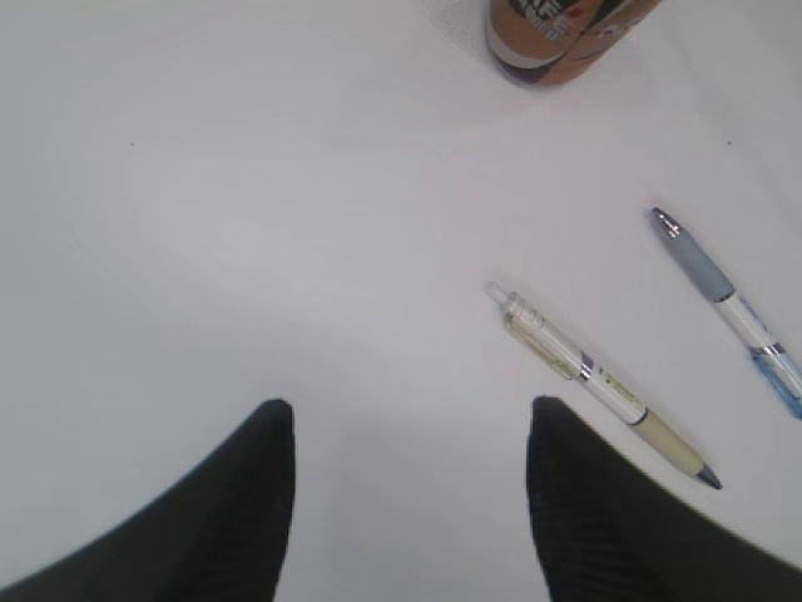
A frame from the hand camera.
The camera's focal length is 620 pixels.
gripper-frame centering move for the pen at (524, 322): right: 5 centimetres, then down: 5 centimetres
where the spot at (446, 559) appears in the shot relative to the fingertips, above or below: below
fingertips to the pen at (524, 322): 17 centimetres
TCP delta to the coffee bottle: right: 6 centimetres, then up: 7 centimetres, then forward: 17 centimetres
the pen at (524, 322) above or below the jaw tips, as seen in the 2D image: above
